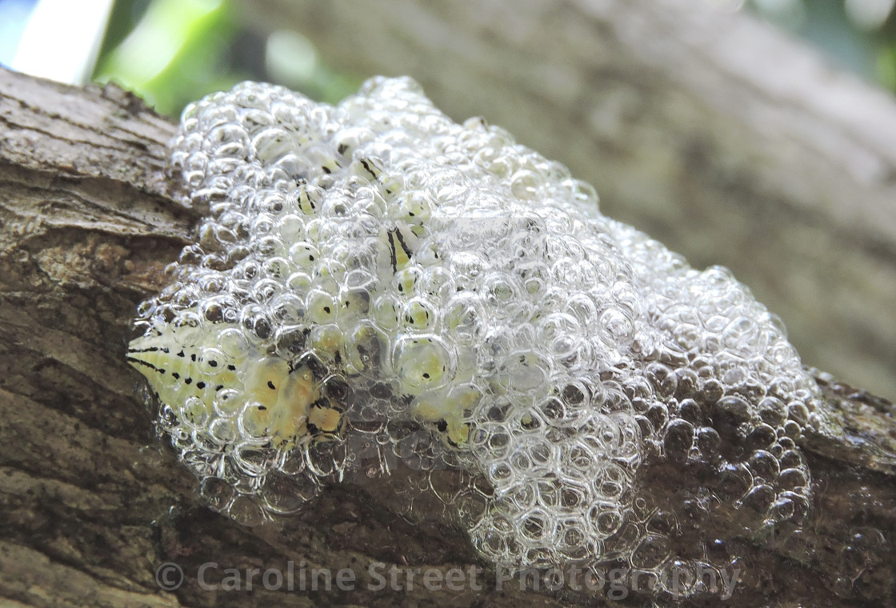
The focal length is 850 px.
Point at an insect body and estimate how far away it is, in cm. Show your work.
Position in the image: (233, 386)
Edges: (129, 348), (338, 423)
Size in pixels = √((338 − 129)² + (423 − 348)²) = 222 px
True size ≈ 1.2 cm
Depth = focal length × true size / size in pixels = 850 × 1.2 / 222 = 4.6 cm
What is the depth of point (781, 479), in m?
0.050
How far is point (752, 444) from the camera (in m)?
0.051
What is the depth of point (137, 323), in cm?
4.8
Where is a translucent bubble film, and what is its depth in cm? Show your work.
Position in the image: (462, 342)
Edges: (198, 234), (806, 475)
Size in pixels = √((806 − 198)² + (475 − 234)²) = 654 px
True size ≈ 3.8 cm
Depth = focal length × true size / size in pixels = 850 × 3.8 / 654 = 4.9 cm
